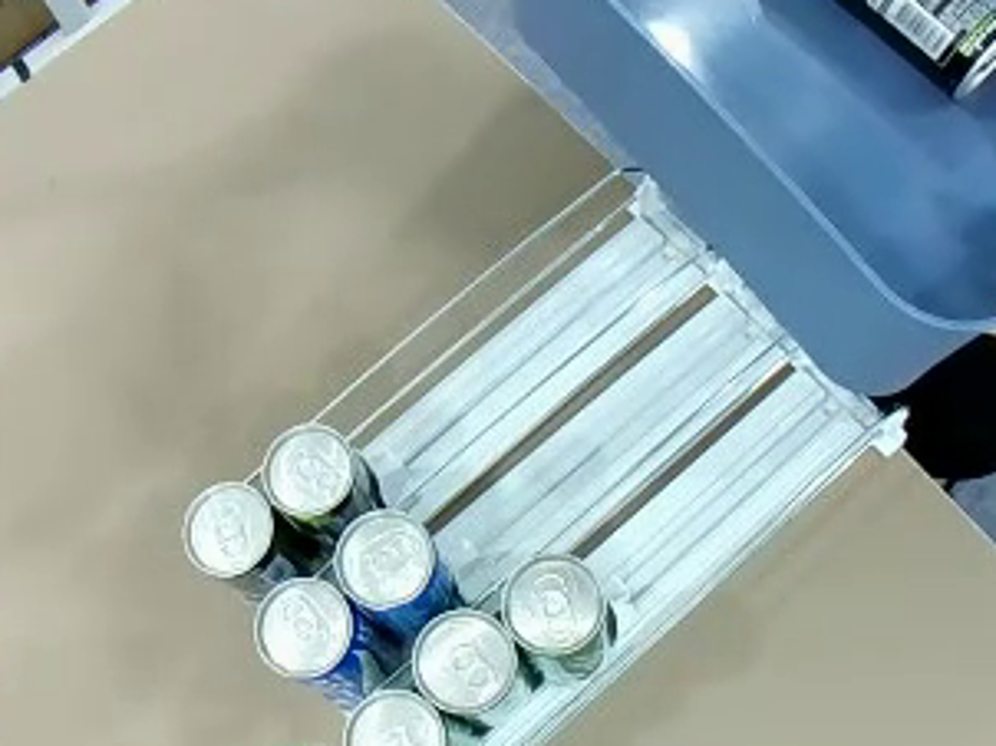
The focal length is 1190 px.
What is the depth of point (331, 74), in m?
0.85
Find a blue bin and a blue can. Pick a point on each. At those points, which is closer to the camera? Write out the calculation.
Blue bin: at (892, 212), depth: about 53.3 cm
Blue can: at (387, 559), depth: about 59.0 cm
Comparison: 53.3 < 59.0
Answer: blue bin
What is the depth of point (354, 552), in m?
0.59
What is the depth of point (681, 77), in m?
0.45
